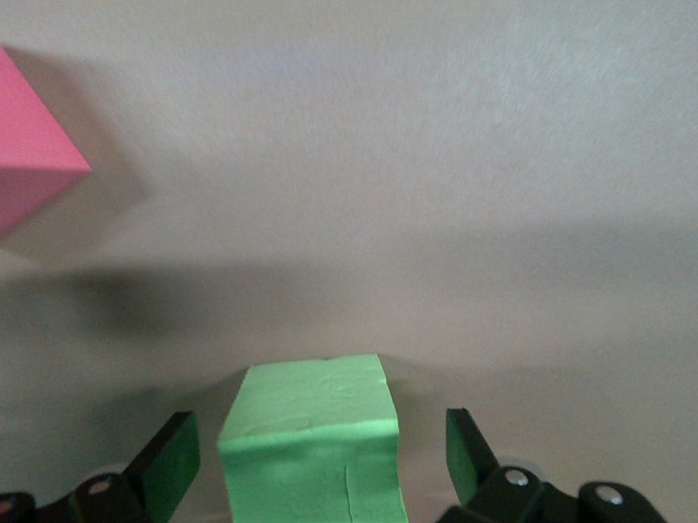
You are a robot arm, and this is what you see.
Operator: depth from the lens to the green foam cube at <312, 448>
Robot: 13.0 cm
